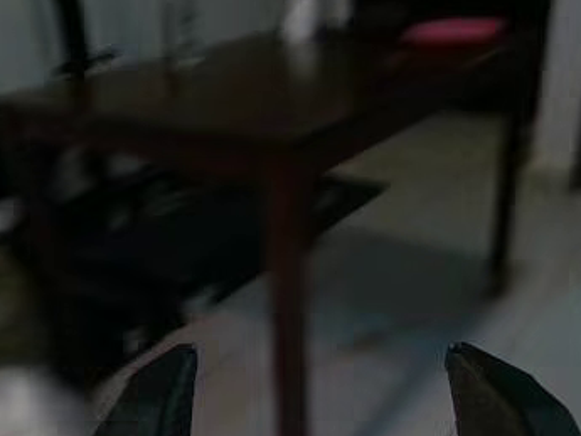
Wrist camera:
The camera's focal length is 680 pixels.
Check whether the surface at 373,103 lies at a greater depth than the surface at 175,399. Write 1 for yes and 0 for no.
1

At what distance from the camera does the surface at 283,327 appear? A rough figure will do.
94 cm

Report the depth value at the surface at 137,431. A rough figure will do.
8 cm

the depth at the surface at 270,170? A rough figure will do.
86 cm

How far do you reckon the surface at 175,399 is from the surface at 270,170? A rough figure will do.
77 cm

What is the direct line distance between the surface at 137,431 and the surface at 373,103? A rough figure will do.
94 cm

